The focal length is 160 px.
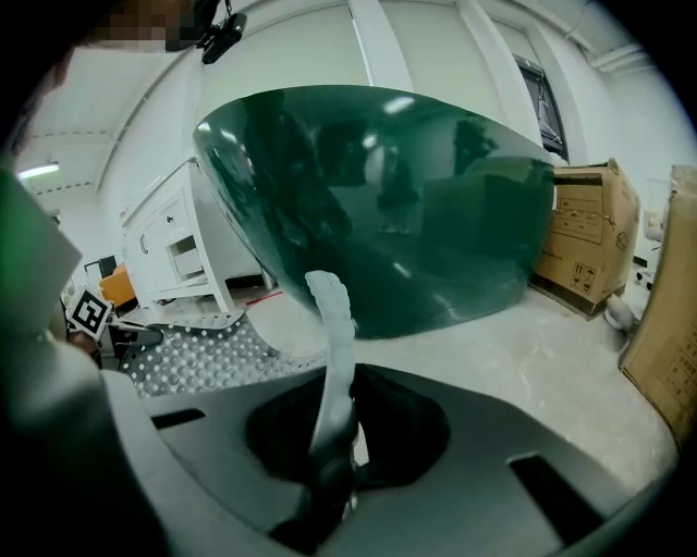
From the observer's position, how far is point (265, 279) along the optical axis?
105.3 cm

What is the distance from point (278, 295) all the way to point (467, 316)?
0.921 m

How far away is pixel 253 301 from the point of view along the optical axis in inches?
34.52

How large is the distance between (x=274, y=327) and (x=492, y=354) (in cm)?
71.3

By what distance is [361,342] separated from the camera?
46.7cm

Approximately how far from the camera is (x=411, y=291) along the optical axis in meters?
0.357

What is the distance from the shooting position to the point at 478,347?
35.4 centimetres

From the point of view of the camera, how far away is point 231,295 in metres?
1.057

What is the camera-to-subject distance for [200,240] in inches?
21.60

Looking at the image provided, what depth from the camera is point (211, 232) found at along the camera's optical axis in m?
0.606

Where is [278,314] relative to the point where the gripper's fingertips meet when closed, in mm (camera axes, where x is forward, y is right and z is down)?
(591, -314, 99)

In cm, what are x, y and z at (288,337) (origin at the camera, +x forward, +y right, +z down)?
(53.3, -21.3, 19.6)

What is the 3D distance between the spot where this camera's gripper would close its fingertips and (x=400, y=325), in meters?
0.360

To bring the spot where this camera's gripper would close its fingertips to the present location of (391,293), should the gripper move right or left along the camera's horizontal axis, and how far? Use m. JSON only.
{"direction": "right", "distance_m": 0.099}

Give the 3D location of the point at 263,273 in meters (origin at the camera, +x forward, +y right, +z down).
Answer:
(1.046, -0.592, -0.051)

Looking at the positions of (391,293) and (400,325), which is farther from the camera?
(400,325)

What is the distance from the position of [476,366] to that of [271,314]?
30.40 inches

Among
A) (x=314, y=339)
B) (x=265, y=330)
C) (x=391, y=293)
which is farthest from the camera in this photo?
(x=265, y=330)

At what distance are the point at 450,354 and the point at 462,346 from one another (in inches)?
1.86

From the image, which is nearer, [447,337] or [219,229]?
[447,337]

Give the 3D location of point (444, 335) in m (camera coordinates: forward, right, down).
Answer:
(0.427, 0.276, 0.159)

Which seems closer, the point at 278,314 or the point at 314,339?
the point at 314,339

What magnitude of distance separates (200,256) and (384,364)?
0.832 metres

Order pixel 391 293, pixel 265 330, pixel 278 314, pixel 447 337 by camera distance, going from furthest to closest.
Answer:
1. pixel 278 314
2. pixel 265 330
3. pixel 447 337
4. pixel 391 293

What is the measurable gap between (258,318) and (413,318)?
0.650m

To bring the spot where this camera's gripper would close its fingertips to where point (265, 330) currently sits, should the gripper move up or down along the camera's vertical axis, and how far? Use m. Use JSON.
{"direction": "down", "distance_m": 0.141}

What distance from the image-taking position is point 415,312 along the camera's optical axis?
15.83 inches
